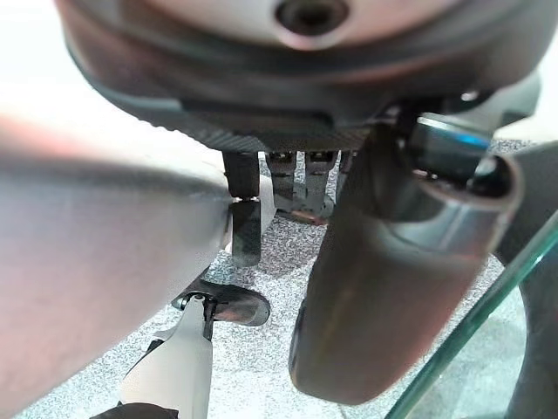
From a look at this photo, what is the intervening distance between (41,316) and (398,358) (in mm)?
96

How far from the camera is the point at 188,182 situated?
122 millimetres

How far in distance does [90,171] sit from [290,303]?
52.7 cm

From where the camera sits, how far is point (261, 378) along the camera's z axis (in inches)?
23.35

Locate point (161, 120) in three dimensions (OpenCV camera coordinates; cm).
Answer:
(-3.1, -2.4, 6.2)

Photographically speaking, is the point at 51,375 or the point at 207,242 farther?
the point at 207,242

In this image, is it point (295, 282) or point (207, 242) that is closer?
point (207, 242)

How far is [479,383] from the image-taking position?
58.1 cm

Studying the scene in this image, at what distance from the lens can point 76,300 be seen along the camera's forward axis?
2.98 inches

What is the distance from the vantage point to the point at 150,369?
11.83 inches

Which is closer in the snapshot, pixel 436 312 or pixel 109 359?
pixel 436 312

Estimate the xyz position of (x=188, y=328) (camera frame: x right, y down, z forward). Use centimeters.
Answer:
(-15.9, 16.3, 40.5)

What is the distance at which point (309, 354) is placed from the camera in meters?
0.09

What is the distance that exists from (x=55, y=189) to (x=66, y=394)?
0.81 m

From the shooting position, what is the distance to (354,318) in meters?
0.07

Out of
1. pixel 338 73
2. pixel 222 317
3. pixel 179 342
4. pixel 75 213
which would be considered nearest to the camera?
pixel 338 73

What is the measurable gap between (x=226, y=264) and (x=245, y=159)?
0.46 meters

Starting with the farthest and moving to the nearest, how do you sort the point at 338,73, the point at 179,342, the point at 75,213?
the point at 179,342 → the point at 75,213 → the point at 338,73

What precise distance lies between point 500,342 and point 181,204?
0.72m

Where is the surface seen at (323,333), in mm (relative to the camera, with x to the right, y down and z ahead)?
(9, 33, 80)

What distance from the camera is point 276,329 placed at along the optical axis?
1.882 ft

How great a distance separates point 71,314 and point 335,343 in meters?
0.08

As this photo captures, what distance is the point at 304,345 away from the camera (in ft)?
0.29
